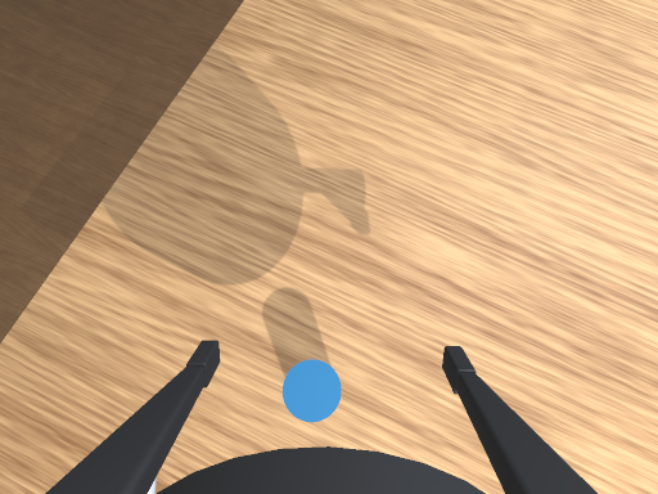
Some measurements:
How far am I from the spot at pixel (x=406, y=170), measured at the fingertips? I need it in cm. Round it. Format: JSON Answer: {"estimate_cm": 17}
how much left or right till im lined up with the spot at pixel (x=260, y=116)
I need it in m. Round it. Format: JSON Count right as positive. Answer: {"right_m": -0.05}
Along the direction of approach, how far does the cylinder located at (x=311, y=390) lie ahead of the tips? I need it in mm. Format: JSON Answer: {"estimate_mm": 25}
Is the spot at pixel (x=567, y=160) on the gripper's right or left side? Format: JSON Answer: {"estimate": "right"}
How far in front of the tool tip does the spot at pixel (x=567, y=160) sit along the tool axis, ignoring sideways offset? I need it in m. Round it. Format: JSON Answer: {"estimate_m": 0.16}
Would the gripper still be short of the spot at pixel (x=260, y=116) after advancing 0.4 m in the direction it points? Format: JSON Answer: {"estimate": false}
